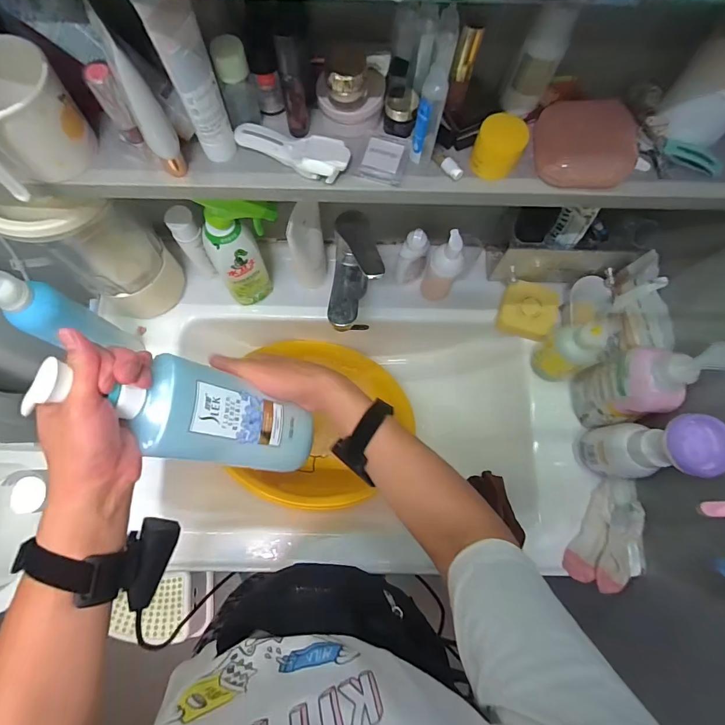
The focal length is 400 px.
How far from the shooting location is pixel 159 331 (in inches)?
25.66

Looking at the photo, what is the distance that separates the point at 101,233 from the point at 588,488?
75.5 centimetres

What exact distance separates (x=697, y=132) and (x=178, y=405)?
511 mm

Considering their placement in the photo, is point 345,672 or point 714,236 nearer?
point 345,672

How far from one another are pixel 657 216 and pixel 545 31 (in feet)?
1.146

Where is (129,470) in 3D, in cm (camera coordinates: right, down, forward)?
(-18.6, 8.6, 31.5)

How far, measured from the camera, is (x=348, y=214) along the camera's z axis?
0.516m

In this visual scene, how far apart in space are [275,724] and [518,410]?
0.522 meters

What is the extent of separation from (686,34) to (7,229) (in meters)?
0.641

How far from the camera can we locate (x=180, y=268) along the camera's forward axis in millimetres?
630

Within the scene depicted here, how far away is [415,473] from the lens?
0.395 meters

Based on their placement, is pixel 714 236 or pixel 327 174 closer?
pixel 327 174

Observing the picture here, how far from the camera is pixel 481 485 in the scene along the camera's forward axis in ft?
1.972

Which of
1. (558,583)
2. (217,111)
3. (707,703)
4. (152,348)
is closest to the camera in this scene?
(217,111)

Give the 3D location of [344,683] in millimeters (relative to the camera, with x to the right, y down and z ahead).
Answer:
(-13, 213, 263)

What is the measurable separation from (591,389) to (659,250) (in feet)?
0.659

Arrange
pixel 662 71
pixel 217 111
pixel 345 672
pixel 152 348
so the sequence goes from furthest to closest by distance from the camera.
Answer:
pixel 152 348 → pixel 662 71 → pixel 217 111 → pixel 345 672

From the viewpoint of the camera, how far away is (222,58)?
12.16 inches

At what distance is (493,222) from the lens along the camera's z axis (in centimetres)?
62.2

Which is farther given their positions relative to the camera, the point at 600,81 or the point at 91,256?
the point at 91,256

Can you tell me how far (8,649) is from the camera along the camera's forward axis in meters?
0.263

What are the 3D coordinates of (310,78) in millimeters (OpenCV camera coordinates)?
(-45, -243, 351)

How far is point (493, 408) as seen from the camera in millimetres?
666
